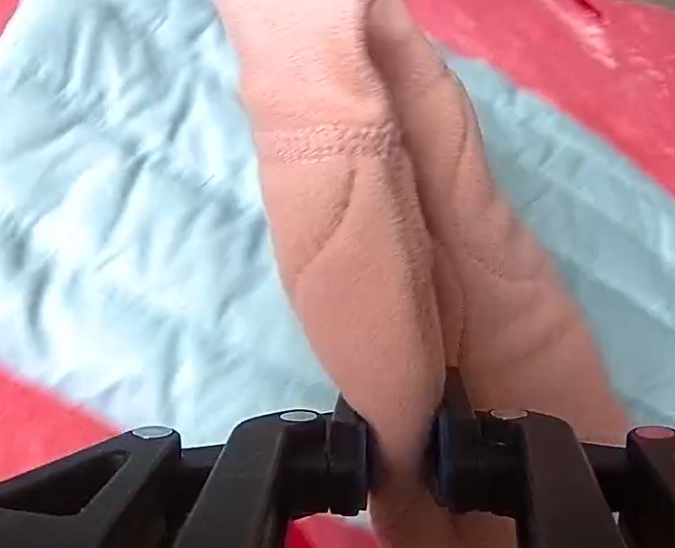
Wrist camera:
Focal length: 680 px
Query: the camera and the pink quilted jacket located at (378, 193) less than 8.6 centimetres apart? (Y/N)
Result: N.
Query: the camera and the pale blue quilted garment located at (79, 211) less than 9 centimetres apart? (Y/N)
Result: N.
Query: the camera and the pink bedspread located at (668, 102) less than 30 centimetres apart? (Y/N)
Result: N.
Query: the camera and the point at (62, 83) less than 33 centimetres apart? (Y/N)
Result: Y.
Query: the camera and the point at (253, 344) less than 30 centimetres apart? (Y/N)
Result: Y.
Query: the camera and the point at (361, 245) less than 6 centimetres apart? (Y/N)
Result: N.
